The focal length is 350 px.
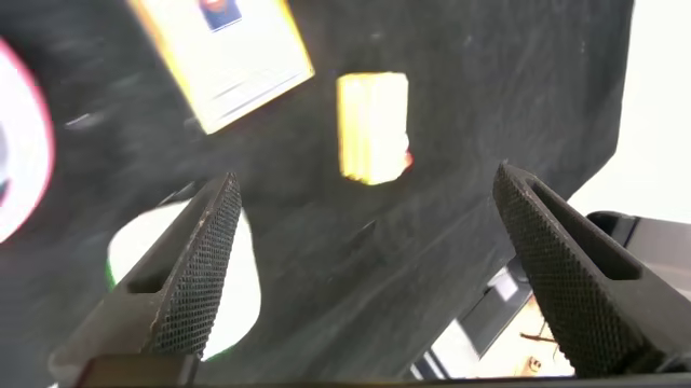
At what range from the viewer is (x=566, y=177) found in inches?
17.83

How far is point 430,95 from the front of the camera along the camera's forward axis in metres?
0.268

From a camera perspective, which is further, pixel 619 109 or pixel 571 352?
pixel 619 109

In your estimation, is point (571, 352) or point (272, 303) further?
point (272, 303)

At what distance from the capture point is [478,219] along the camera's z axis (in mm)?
354

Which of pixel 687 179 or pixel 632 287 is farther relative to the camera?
pixel 687 179

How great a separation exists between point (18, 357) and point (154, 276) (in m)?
0.129

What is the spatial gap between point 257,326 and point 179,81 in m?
0.155

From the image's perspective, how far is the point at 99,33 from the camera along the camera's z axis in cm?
13.8

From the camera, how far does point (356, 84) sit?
0.670ft

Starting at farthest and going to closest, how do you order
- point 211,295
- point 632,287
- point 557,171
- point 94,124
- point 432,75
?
point 557,171, point 432,75, point 94,124, point 211,295, point 632,287

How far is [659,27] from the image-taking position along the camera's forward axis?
0.448 m

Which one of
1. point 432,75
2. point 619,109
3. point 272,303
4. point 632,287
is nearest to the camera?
point 632,287

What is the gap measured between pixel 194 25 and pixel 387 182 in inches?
6.58

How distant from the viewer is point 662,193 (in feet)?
1.787

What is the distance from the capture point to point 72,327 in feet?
0.522

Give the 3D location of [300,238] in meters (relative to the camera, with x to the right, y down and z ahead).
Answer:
(-0.025, 0.030, 0.229)

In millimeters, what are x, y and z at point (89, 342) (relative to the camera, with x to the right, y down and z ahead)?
(-46, 28, 64)

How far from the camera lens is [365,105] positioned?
0.203 meters

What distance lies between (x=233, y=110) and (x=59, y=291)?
0.111 m

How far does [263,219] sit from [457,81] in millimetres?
192

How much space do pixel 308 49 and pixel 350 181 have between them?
0.296 ft

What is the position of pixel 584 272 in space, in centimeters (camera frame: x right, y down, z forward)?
(5.4, 1.8, 7.6)
